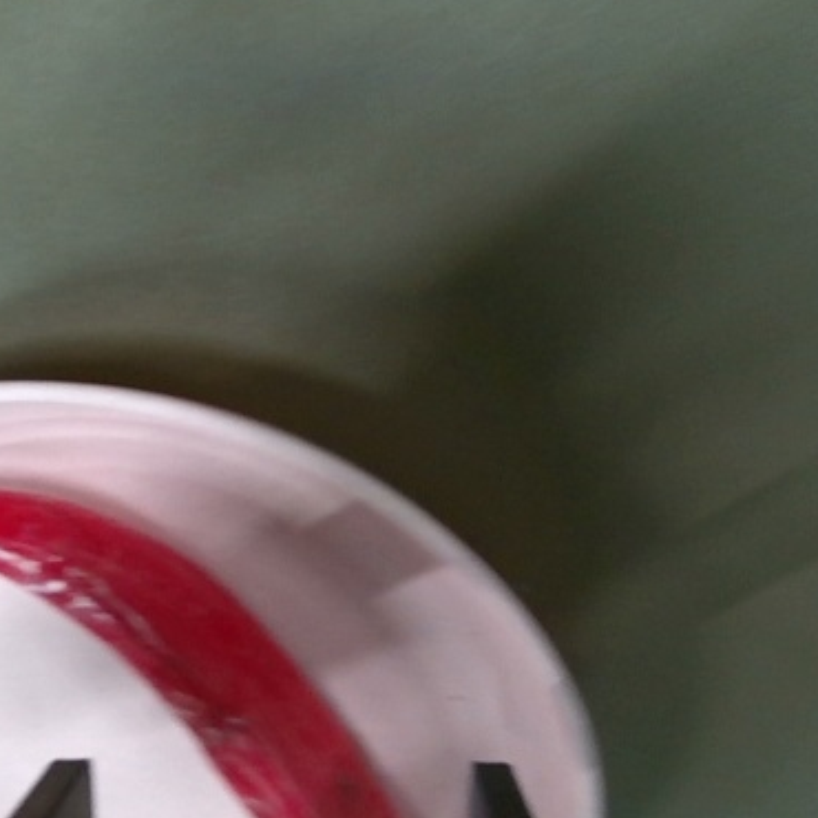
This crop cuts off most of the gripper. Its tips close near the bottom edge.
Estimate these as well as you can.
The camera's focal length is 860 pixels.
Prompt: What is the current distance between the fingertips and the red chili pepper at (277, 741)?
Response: 1.5 centimeters

